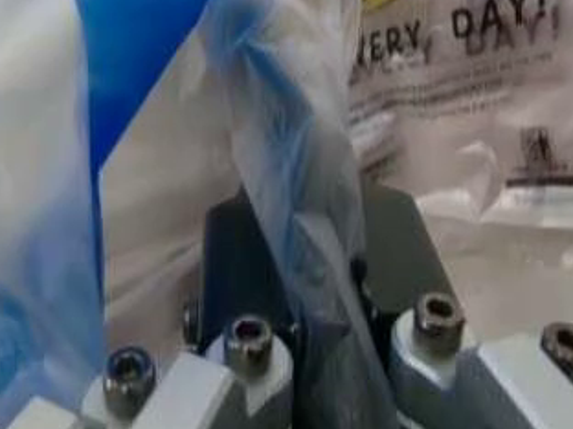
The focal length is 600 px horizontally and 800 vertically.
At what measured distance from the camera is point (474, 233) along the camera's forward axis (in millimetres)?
369

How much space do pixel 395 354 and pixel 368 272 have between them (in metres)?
0.015

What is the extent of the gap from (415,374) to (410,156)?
11.80 inches

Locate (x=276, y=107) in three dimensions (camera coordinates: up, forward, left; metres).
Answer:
(0.016, 0.115, 0.002)

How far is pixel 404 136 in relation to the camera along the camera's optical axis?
37.9 centimetres

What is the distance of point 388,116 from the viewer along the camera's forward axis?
1.244ft

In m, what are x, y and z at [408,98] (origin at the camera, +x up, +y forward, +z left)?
(0.053, 0.366, -0.073)

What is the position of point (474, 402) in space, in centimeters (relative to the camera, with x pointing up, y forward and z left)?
(-1.9, 8.5, -2.6)

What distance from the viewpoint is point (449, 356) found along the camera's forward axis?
9.3cm

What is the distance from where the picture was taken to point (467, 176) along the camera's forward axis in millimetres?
362

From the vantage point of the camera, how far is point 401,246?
0.112 m

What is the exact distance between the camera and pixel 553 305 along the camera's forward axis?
449mm

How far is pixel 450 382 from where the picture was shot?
91 millimetres

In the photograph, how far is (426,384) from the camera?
91 millimetres

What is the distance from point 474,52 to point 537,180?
62 millimetres
